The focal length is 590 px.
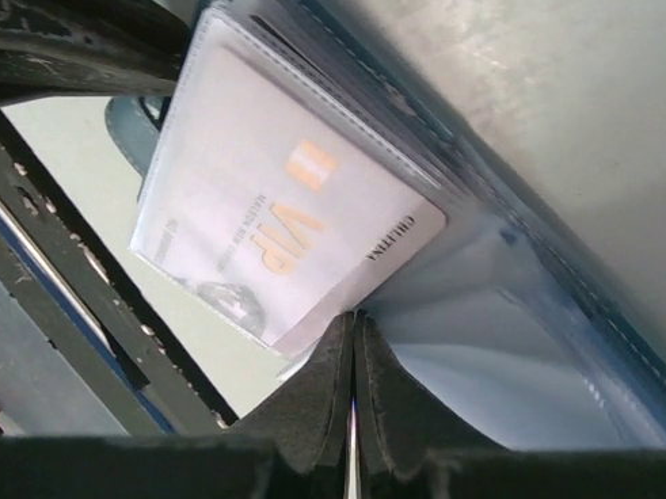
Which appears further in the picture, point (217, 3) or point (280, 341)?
point (280, 341)

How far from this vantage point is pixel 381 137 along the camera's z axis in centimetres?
10.8

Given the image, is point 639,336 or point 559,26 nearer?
point 559,26

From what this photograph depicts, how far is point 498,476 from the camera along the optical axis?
0.031 metres

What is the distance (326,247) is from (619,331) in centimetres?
6.3

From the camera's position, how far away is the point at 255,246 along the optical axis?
0.142m

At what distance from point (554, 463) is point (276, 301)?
0.124 meters

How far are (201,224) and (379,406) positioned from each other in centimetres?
7.8

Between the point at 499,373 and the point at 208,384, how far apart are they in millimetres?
155

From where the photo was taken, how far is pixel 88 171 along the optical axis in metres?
0.206

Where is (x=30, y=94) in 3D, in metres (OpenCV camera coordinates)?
(-0.065, -0.033, 0.129)

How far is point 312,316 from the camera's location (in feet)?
0.492

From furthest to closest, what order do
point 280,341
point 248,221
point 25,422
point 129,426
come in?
point 25,422 → point 129,426 → point 280,341 → point 248,221

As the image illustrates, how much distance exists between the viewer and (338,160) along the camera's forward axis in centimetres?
11.5

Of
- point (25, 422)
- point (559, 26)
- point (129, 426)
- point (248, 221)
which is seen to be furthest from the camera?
point (25, 422)

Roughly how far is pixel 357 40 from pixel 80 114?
11.4 centimetres

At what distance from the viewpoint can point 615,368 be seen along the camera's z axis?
114 mm

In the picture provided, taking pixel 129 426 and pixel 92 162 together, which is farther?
pixel 129 426

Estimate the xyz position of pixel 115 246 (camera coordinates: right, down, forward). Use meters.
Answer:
(-0.083, -0.001, 0.227)

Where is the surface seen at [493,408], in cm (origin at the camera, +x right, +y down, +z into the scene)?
(3.9, 3.8, 13.8)

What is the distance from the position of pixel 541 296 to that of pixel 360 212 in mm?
40

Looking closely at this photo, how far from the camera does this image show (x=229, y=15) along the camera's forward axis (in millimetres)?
107

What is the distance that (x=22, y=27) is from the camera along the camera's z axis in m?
0.100
